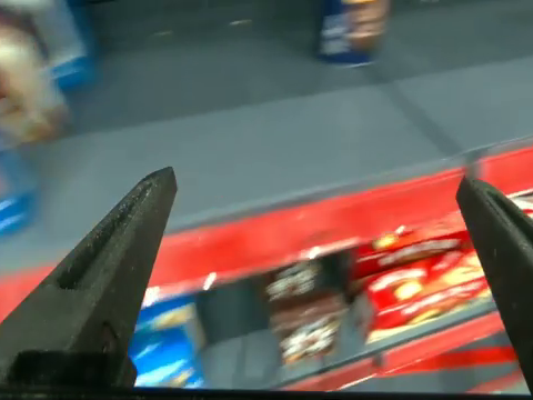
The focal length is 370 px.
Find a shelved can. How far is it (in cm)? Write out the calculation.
Pixel: (352, 23)
Opposite edges: (321, 28), (382, 34)
Size in the image = √((382 - 321)² + (34 - 28)²) = 61 px
Actual size ≈ 6.0 cm
Distance = focal length · actual size / size in the image = 370 · 6.0 / 61 = 36.4 cm
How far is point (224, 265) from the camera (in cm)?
24.9
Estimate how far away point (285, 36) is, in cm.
43.0
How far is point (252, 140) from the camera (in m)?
0.287
